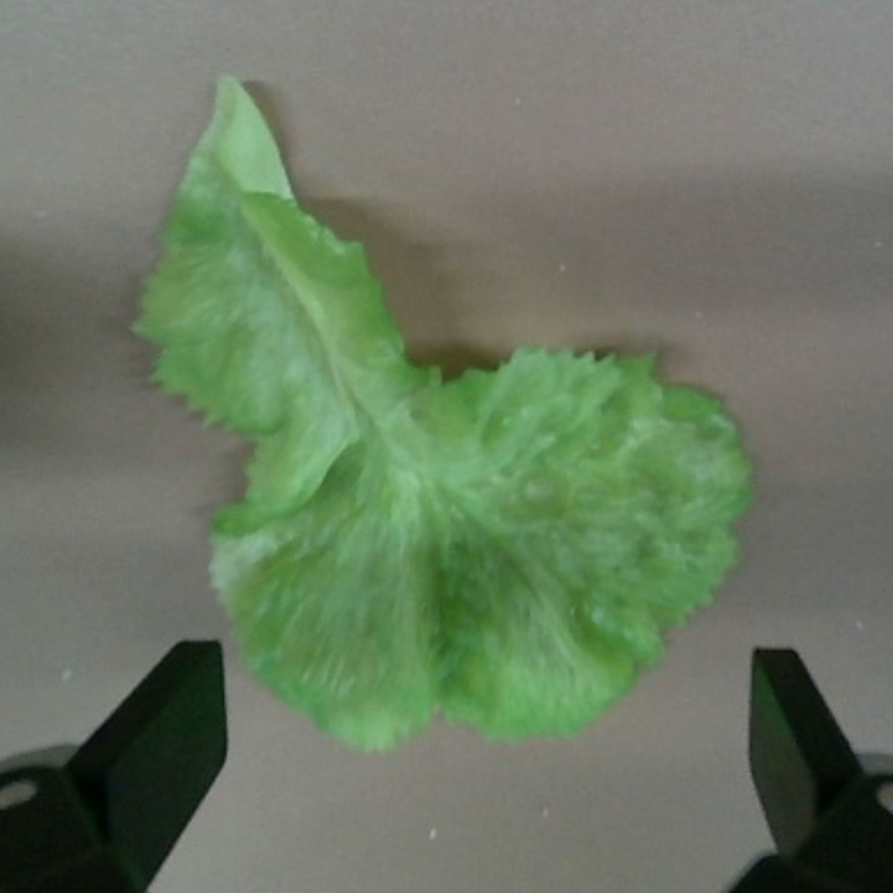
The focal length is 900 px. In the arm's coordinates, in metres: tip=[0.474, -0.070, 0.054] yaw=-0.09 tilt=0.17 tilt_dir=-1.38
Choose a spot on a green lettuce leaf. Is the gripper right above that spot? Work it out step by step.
Green lettuce leaf: pixel (473, 547)
Where the gripper would land: (495, 540)
Gap right in the image: about -0.005 m
Gap up in the image: about -0.001 m
Image right, in the arm's axes = (cos(yaw), sin(yaw)) = (cos(-0.09), sin(-0.09)) = (0.996, -0.090)
Image up, in the arm's axes = (-sin(yaw), cos(yaw)) = (0.090, 0.996)
Move = gap right * image right + gap up * image up = -0.005 * (0.996, -0.090) + (-0.001) * (0.090, 0.996) = (-0.005, -0.001) m
Target = tip + move = (0.474, -0.070) + (-0.005, -0.001) = (0.469, -0.071) m
Distance to move = sqrt((-0.005)^2 + (-0.001)^2) = 0.005 m
Lined up (within 0.02 m)? 0.005 < 0.02, so yes
